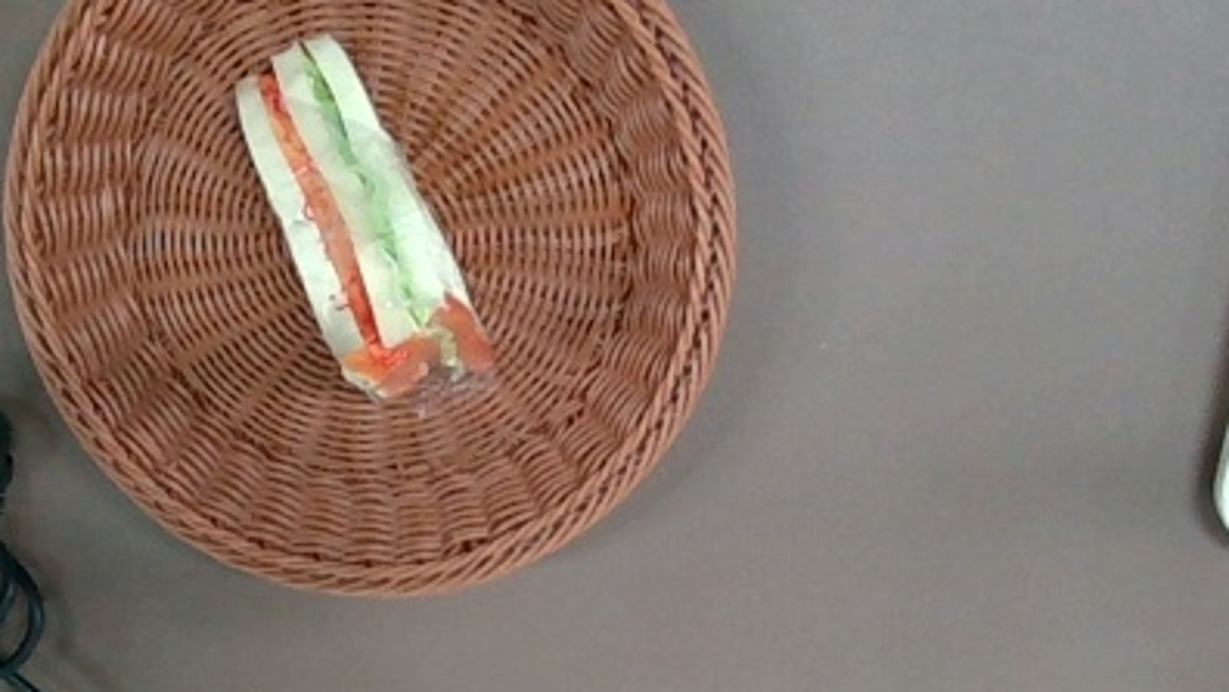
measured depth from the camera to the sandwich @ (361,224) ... 43.8 centimeters
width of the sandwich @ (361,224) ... 5.3 centimeters
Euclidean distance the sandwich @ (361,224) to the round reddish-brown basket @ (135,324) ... 14.3 centimeters
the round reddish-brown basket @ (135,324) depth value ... 53.1 centimeters
